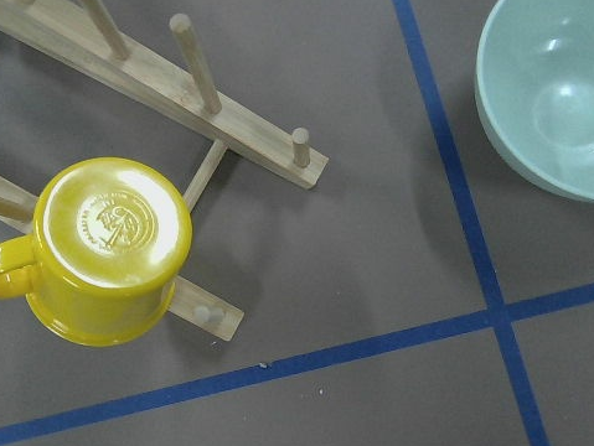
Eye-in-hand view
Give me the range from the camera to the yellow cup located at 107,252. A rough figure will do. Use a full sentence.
The distance from the camera to the yellow cup located at 107,252 is 23 cm.

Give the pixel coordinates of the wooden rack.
125,71

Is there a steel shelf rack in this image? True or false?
False

